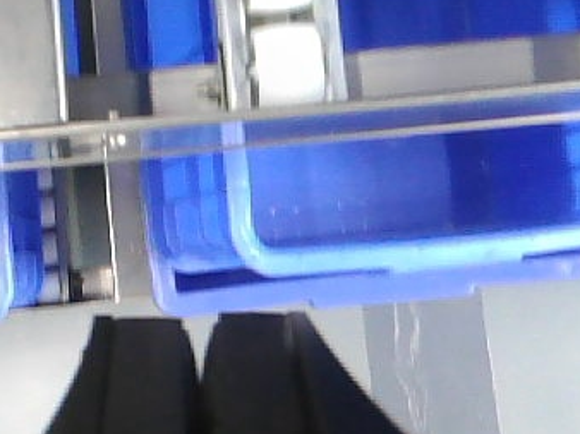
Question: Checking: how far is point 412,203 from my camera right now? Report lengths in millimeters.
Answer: Approximately 905 mm

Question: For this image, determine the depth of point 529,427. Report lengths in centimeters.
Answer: Approximately 104.6 cm

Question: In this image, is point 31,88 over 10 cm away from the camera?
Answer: Yes

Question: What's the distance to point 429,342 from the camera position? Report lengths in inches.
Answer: Approximately 39.2 in

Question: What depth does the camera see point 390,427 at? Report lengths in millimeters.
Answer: Approximately 92 mm

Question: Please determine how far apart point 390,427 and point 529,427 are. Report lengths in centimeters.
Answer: Approximately 101.2 cm

